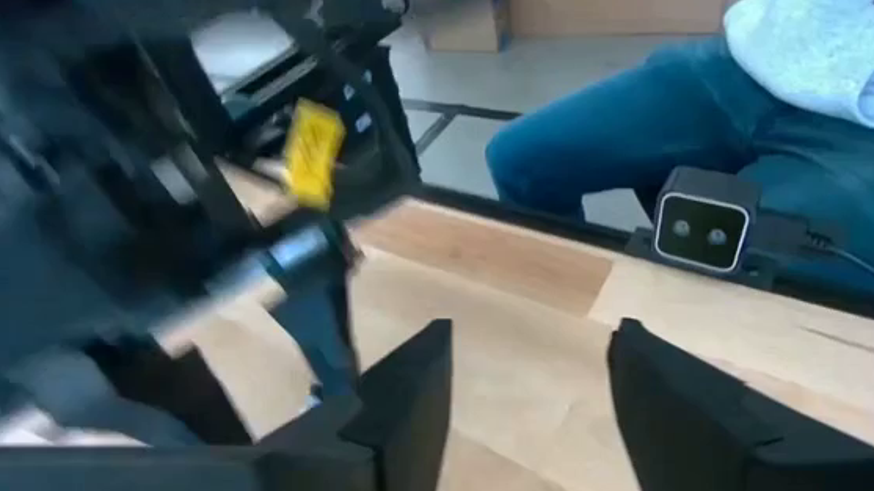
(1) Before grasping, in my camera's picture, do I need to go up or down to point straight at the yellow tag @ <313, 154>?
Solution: up
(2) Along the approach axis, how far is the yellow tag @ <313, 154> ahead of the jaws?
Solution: approx. 0.062 metres
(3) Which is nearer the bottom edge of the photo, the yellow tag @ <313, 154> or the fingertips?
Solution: the fingertips
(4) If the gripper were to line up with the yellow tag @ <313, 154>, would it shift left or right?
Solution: left
